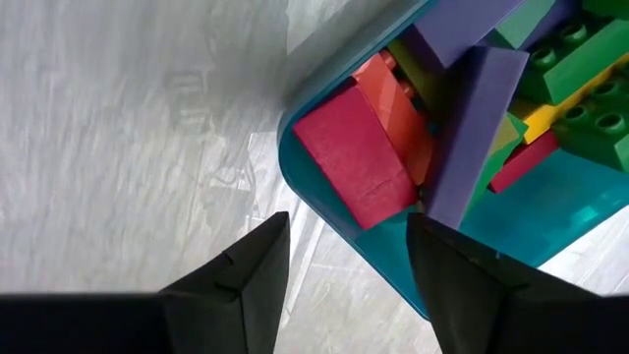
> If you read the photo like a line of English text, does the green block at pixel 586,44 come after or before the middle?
after
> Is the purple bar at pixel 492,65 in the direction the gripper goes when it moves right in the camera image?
yes
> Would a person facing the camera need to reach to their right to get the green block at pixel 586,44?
no
